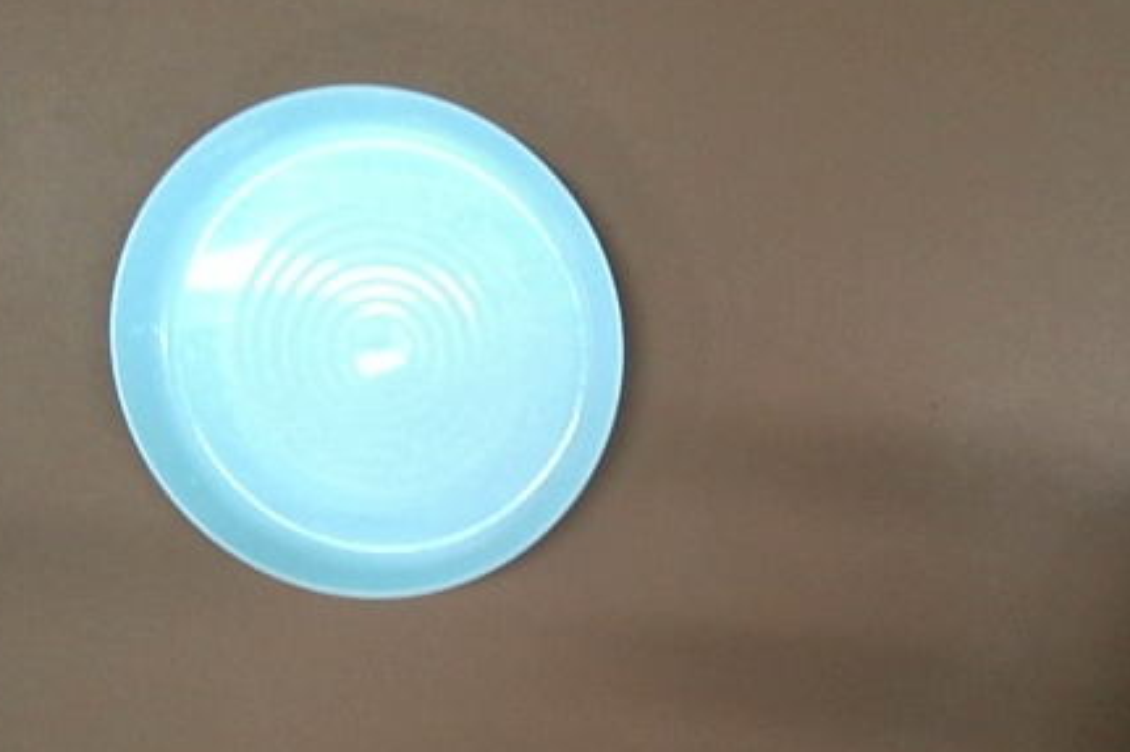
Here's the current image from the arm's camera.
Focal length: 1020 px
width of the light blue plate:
18 cm.
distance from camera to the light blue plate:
38 cm.
